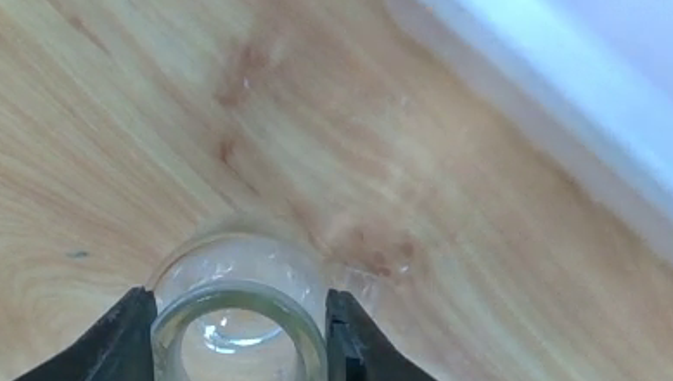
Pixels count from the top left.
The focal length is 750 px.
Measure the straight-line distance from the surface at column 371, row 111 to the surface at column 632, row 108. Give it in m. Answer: about 0.153 m
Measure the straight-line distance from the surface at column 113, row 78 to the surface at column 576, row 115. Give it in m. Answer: about 0.195 m
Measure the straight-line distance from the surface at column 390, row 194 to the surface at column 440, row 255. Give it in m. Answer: about 0.030 m
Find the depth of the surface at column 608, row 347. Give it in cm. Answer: about 28.7 cm
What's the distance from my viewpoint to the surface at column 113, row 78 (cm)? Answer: about 28.1 cm
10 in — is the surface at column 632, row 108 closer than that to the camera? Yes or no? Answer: yes
